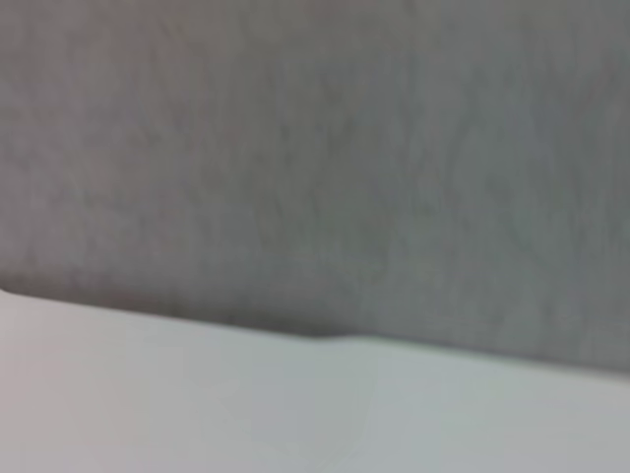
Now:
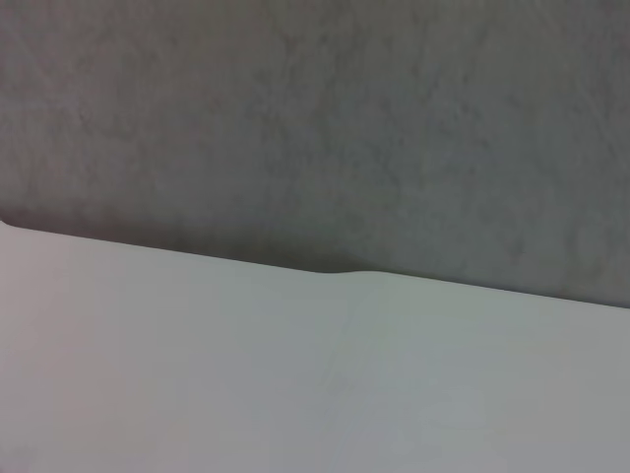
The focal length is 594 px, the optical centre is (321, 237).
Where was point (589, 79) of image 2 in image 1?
[559, 161]
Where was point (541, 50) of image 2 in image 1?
[515, 135]
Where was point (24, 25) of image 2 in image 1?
[31, 105]
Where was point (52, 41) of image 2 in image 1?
[59, 121]
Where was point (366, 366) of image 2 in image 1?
[359, 434]
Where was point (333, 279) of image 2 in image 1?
[324, 346]
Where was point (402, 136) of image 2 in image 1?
[388, 210]
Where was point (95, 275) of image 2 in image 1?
[93, 344]
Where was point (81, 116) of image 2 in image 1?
[83, 190]
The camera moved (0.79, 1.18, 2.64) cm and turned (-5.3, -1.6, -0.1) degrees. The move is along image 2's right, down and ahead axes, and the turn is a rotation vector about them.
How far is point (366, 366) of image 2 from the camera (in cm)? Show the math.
Same point in image 1: (359, 434)
Lens distortion: small
With the camera's turn undone = (359, 434) rotated by (5.3, 1.6, 0.1) degrees = (374, 375)
Disparity in y = 375 − 366 = 9 px, too small to triangulate
Depth ≈ 41.1 cm
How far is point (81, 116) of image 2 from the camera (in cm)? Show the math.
Same point in image 1: (83, 190)
Lens distortion: small
With the camera's turn undone = (83, 190) rotated by (5.3, 1.6, 0.1) degrees = (100, 135)
Disparity in x = 100 − 81 = 19 px
Pixels from centre = 100 − 321 = -221 px
Depth = (focal length × move right − pixels from centre × move ahead) / disparity = (594 × 0.79 − (-221) × 2.64) / 19 = (469.26 − (-583.44)) / 19 = 1052.7 / 19 = 55.4 cm
